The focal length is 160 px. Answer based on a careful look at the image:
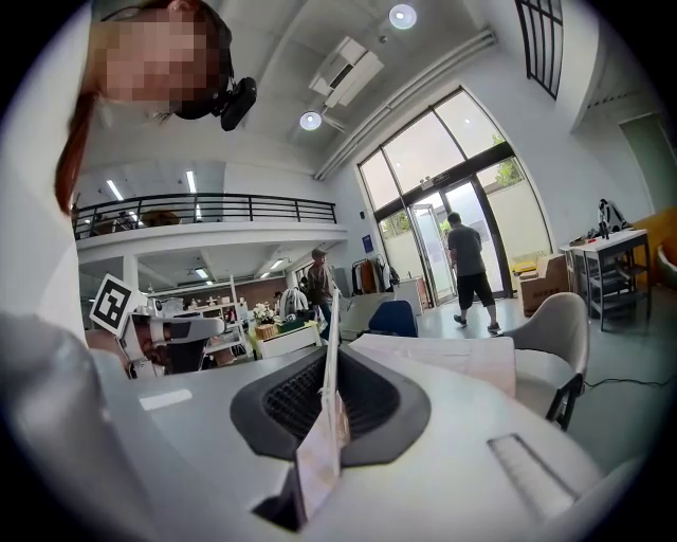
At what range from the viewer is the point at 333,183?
5.09 metres

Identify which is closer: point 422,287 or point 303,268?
point 422,287

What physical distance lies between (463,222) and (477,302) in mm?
1657

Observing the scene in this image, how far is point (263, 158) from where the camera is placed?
3.98 meters

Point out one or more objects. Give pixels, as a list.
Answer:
- card (322, 455)

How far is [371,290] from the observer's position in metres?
3.79

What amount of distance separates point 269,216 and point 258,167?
1.79 m

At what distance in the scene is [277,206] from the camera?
403.7cm

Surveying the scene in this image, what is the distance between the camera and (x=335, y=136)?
14.534ft

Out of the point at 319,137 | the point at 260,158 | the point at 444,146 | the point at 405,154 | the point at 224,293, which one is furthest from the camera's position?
the point at 224,293

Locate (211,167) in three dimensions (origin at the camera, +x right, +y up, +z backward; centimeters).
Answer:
(-373.2, 294.5, -348.9)

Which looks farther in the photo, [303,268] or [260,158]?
[303,268]

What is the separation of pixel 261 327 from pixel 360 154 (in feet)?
16.18

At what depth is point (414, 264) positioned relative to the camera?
11.951 ft

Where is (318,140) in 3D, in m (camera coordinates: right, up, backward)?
(-0.648, 4.304, -4.523)

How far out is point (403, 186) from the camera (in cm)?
359.8

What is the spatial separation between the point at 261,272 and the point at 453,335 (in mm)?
6148

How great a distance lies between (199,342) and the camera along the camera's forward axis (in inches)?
6.63
